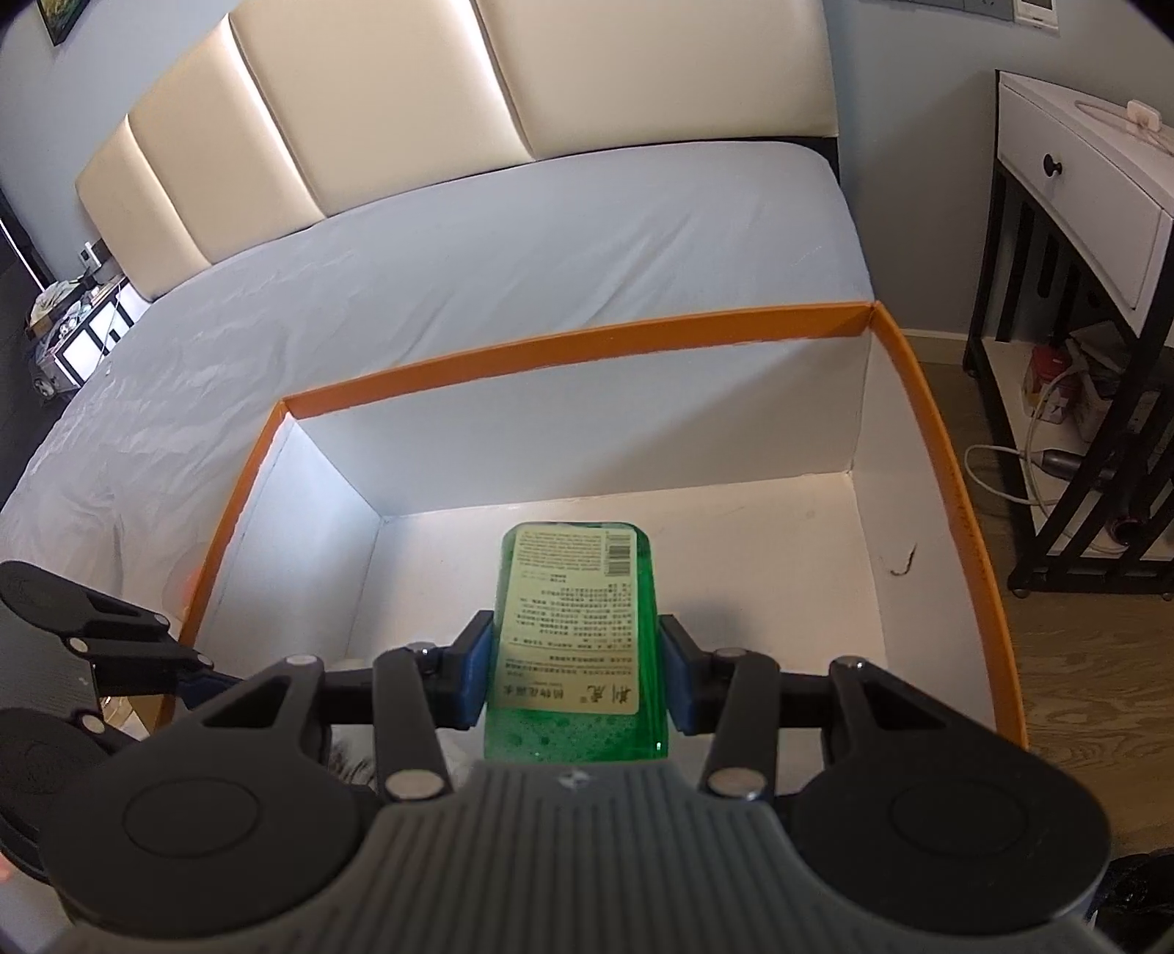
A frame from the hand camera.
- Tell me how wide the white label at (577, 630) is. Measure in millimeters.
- 33 millimeters
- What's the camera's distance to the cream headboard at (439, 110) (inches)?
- 28.0 inches
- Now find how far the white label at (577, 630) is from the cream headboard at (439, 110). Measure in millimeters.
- 894 millimeters
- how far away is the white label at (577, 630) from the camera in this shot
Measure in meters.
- 0.130 meters
